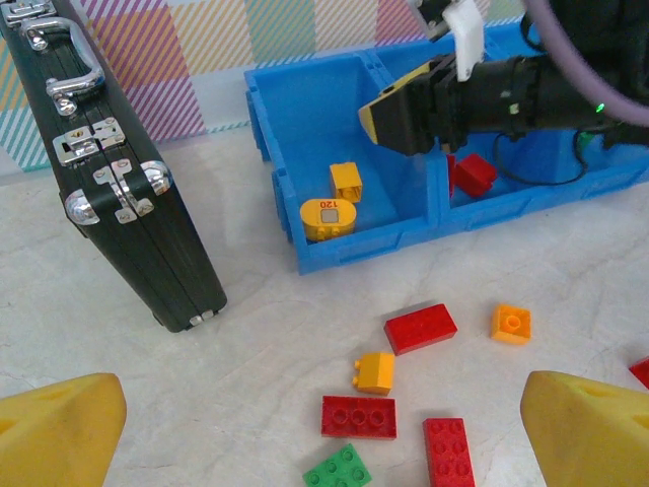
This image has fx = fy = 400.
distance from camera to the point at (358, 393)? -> 0.374 m
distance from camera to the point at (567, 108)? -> 0.275 m
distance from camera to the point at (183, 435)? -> 0.355 m
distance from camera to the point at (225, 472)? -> 0.339 m
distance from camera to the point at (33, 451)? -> 0.066 m
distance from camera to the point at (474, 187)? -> 0.486 m
